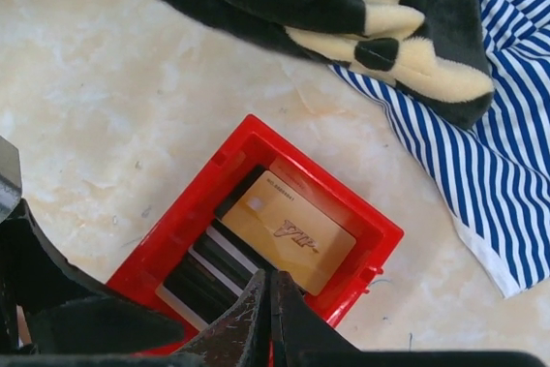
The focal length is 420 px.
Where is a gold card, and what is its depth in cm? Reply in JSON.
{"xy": [274, 219], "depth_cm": 30.0}
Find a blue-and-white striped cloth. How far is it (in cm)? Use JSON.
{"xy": [519, 169], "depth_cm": 30.8}
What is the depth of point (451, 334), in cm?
31.8
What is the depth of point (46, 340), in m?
0.208
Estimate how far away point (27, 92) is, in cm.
33.5
